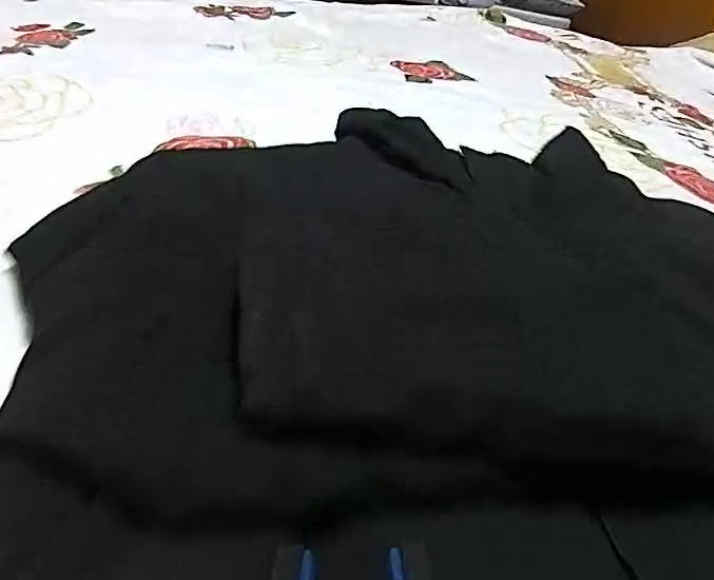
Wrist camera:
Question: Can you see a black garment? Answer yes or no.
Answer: yes

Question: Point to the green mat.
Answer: I don't see any green mat in this image.

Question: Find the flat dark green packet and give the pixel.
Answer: I can't spot any flat dark green packet.

